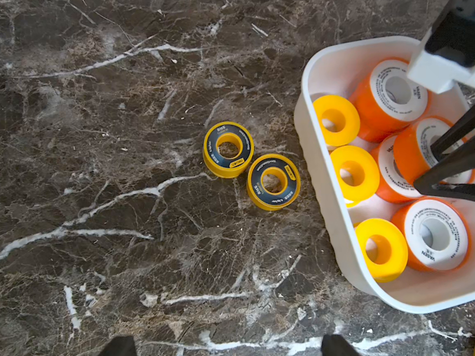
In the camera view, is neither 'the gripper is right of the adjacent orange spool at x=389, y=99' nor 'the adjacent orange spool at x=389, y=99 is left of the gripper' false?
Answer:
no
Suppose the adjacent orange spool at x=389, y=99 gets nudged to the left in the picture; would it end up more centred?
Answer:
yes
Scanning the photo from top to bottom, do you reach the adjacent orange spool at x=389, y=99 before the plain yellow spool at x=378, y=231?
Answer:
yes
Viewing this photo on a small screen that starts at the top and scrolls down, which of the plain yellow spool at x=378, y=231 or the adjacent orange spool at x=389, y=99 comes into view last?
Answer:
the plain yellow spool
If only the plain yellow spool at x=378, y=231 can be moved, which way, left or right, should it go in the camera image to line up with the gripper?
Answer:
left
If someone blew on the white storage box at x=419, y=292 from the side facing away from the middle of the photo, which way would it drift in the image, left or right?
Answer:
left
